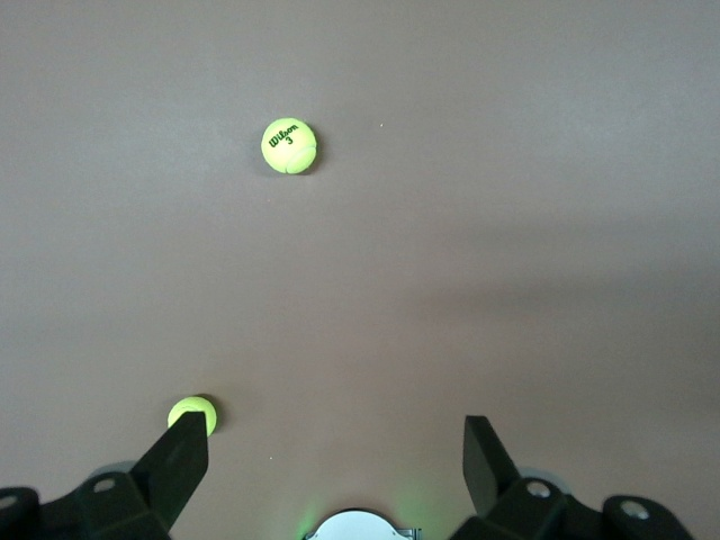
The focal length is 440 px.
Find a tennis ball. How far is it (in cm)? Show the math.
Location: (288, 146)
Endpoints: (261, 146), (316, 146)
Span in the image = 316 − 261 = 55 px
Actual span ≈ 6.8 cm
Depth = focal length × actual span / span in the image = 440 × 6.8 / 55 = 54.4 cm
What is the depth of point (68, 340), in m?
0.653
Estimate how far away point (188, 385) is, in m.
0.666
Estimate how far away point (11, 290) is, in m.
0.637
